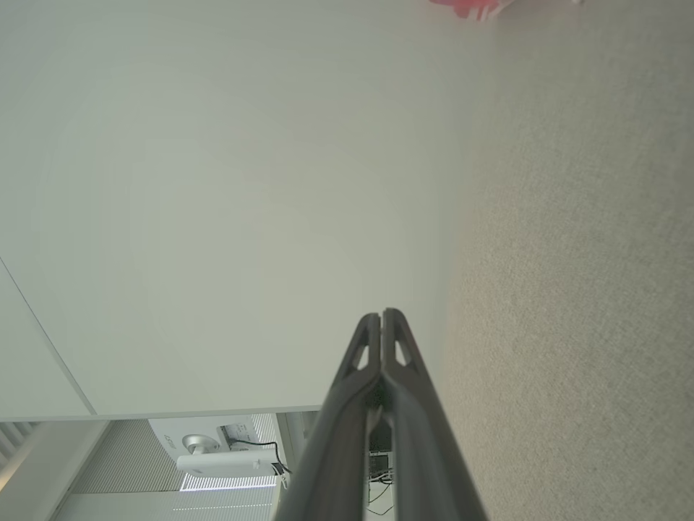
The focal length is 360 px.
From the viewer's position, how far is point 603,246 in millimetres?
172

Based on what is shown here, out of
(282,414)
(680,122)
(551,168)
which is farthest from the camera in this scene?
(282,414)

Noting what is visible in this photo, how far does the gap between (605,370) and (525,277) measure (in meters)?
0.097

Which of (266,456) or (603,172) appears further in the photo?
(266,456)

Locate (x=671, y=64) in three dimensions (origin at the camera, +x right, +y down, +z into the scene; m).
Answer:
(0.125, -0.077, 0.129)

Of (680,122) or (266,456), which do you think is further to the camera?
(266,456)

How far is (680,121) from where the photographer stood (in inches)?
4.96

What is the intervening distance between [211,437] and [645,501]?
137.4 cm

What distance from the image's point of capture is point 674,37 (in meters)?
0.127

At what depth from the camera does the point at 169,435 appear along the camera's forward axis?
1.252 meters

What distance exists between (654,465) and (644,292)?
8.0 cm

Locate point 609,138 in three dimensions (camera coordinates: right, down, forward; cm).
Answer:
(12.8, -6.0, 16.6)

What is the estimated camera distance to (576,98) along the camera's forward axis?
0.630 feet

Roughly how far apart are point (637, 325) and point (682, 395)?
3.4cm

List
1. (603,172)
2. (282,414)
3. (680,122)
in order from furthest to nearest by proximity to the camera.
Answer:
1. (282,414)
2. (603,172)
3. (680,122)

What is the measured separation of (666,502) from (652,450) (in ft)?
0.075

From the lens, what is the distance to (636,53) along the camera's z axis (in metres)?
0.146

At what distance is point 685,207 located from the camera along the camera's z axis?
0.125m

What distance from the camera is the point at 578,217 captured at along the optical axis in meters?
0.192

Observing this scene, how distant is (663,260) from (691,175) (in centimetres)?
3.5

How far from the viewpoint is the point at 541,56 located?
23.0 centimetres

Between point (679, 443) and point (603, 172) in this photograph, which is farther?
point (603, 172)

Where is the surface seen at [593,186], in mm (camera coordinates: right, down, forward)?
(129, -39, 178)
